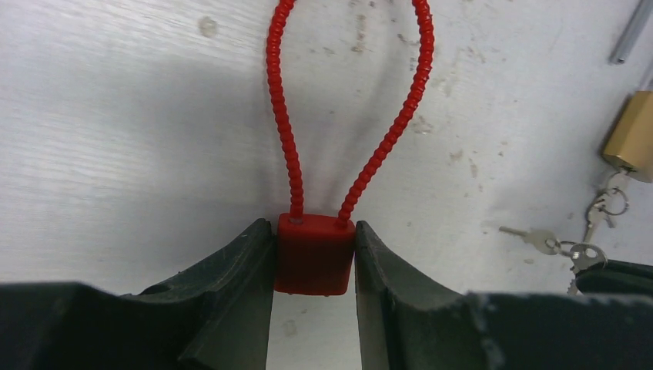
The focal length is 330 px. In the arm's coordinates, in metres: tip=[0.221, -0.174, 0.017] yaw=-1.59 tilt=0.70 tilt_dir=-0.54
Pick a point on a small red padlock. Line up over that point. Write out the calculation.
Small red padlock: pixel (314, 258)
Spot straight below the gripper: (313, 226)
Error right in the image ~ -0.005 m
Error up in the image ~ -0.009 m
Image right, in the arm's axes = (cos(yaw), sin(yaw)) = (cos(-1.59), sin(-1.59)) = (-0.019, -1.000)
Image up, in the arm's axes = (-sin(yaw), cos(yaw)) = (1.000, -0.019)
Move = error right * image right + error up * image up = -0.005 * (-0.019, -1.000) + (-0.009) * (1.000, -0.019) = (-0.009, 0.005) m
Goal = tip + move = (0.221, -0.174) + (-0.009, 0.005) = (0.212, -0.169) m
Distance to move = sqrt((-0.009)**2 + 0.005**2) = 0.010 m
Lined up to begin with (within 0.02 m)? 0.010 < 0.02, so yes
